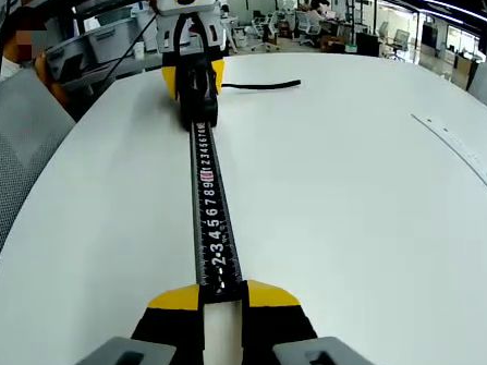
please estimate depth for the numbered blade at pixel <216, 250>
A) 20.4 centimeters
B) 13.7 centimeters
C) 9.2 centimeters

B

Before I do anything, I need to know how wide the numbered blade at pixel <216, 250> is.
A) 3.6 centimeters
B) 2.4 centimeters

B

